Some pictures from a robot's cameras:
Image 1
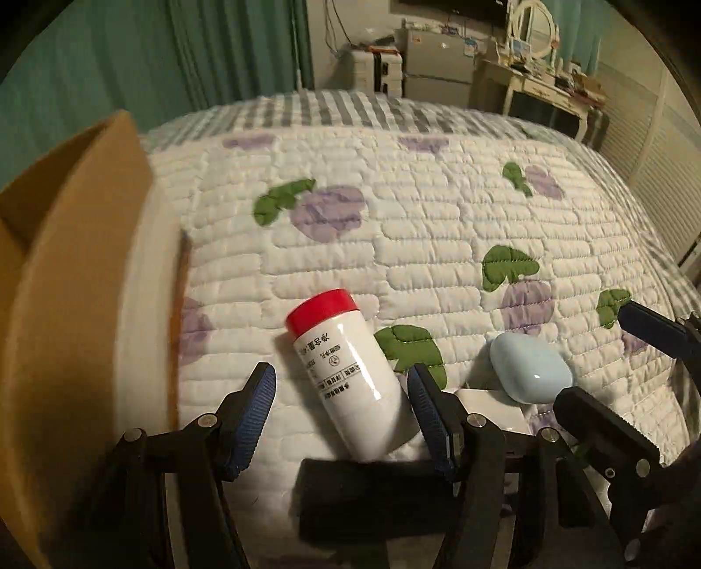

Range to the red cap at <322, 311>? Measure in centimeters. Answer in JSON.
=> {"value_cm": 11.4}
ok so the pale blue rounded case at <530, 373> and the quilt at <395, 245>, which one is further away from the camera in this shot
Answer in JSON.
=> {"value": "quilt"}
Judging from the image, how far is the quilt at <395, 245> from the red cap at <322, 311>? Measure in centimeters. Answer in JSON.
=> {"value_cm": 6.4}
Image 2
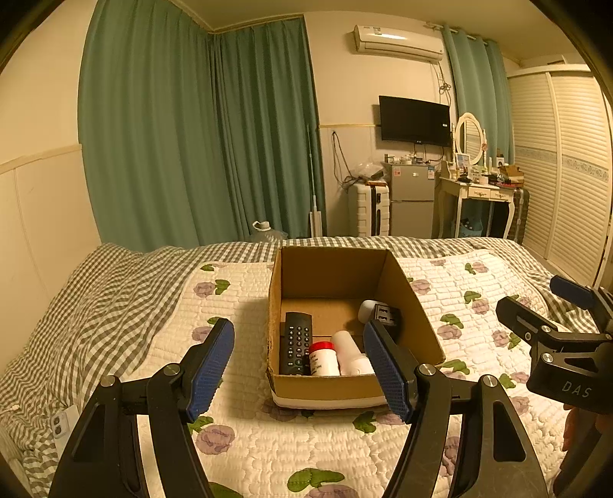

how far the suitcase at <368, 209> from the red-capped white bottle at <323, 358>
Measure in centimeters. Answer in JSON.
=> {"value_cm": 162.0}
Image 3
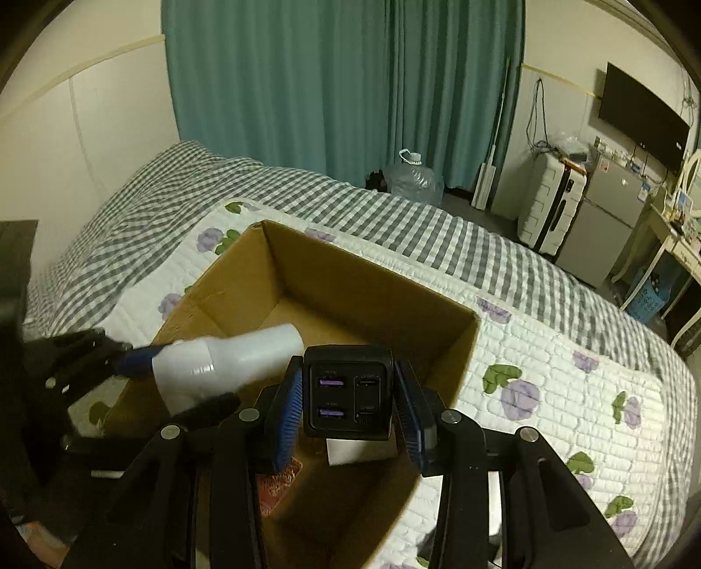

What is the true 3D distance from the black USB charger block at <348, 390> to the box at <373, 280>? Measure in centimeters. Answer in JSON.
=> {"value_cm": 9.4}
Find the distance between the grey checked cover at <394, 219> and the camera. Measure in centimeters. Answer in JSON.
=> {"value_cm": 36.5}
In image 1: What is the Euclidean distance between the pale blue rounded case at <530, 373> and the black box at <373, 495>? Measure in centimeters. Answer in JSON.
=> {"value_cm": 9.3}
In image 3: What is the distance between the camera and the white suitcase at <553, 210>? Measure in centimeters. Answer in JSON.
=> {"value_cm": 112.8}
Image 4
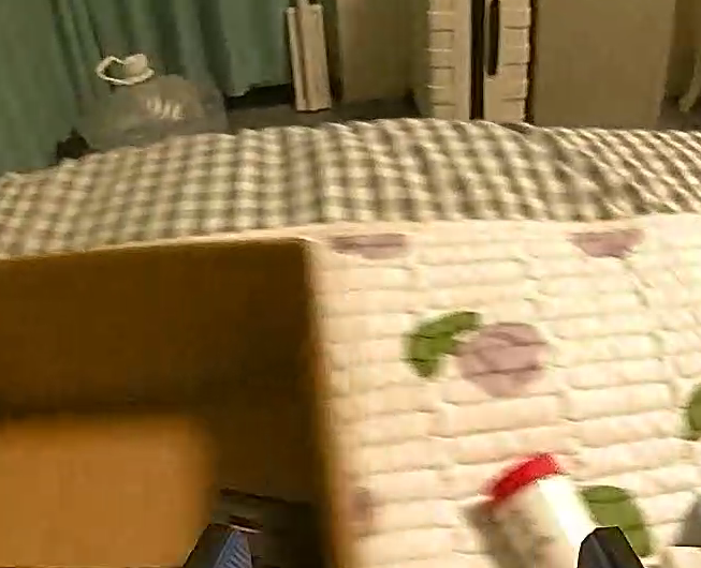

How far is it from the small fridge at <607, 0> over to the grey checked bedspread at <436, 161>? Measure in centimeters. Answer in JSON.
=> {"value_cm": 140.9}
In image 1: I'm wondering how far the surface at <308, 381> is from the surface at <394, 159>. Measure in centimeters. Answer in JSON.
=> {"value_cm": 16.1}
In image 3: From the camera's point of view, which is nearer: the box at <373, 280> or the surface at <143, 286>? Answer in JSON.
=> {"value": "box at <373, 280>"}
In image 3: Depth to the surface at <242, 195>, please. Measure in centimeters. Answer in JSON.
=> {"value_cm": 42.8}
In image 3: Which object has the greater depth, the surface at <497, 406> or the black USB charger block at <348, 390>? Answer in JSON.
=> {"value": "surface at <497, 406>"}
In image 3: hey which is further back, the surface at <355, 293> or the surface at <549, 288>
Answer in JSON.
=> {"value": "surface at <549, 288>"}
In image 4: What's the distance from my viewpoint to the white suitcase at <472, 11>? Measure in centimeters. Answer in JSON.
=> {"value_cm": 153.2}
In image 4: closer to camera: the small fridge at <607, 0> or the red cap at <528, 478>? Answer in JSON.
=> {"value": "red cap"}
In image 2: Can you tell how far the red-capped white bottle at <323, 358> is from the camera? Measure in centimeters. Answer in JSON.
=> {"value_cm": 27.0}
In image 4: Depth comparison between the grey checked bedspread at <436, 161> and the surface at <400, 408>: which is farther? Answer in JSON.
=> {"value": "grey checked bedspread at <436, 161>"}
